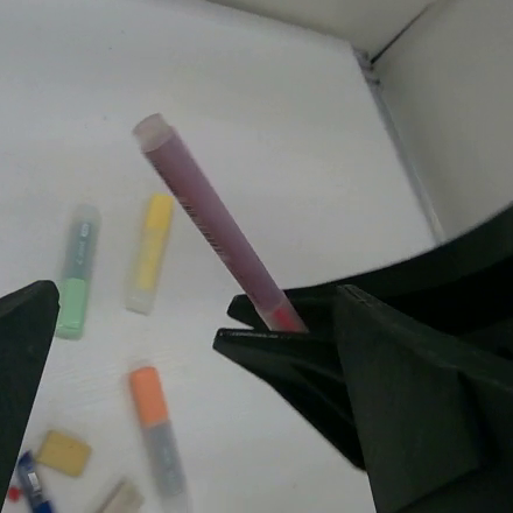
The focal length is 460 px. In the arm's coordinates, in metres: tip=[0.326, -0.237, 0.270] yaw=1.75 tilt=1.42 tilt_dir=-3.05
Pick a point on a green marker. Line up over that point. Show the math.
Green marker: pixel (86, 222)
Going straight down, the gripper lands at: (38, 403)
Offset right in the image ≈ 0.012 m
Offset up in the image ≈ 0.154 m
Image right, in the arm's axes = (cos(yaw), sin(yaw)) = (cos(1.75), sin(1.75)) = (-0.178, 0.984)
Image up, in the arm's axes = (-sin(yaw), cos(yaw)) = (-0.984, -0.178)
Move = offset right * image right + offset up * image up = 0.012 * (-0.178, 0.984) + 0.154 * (-0.984, -0.178) = (-0.154, -0.016) m
Target = tip + move = (0.326, -0.237) + (-0.154, -0.016) = (0.172, -0.253) m
Distance to move = sqrt((-0.154)^2 + (-0.016)^2) = 0.155 m
Lined up to begin with (within 0.02 m)? 0.155 >= 0.02, so no
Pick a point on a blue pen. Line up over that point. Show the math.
Blue pen: pixel (26, 472)
Going straight down, the gripper lands at: (38, 403)
Offset right in the image ≈ 0.000 m
Offset up in the image ≈ -0.046 m
Image right, in the arm's axes = (cos(yaw), sin(yaw)) = (cos(1.75), sin(1.75)) = (-0.178, 0.984)
Image up, in the arm's axes = (-sin(yaw), cos(yaw)) = (-0.984, -0.178)
Move = offset right * image right + offset up * image up = 0.000 * (-0.178, 0.984) + (-0.046) * (-0.984, -0.178) = (0.045, 0.008) m
Target = tip + move = (0.326, -0.237) + (0.045, 0.008) = (0.371, -0.229) m
Distance to move = sqrt(0.045^2 + 0.008^2) = 0.046 m
Lined up to begin with (within 0.02 m)? 0.046 >= 0.02, so no
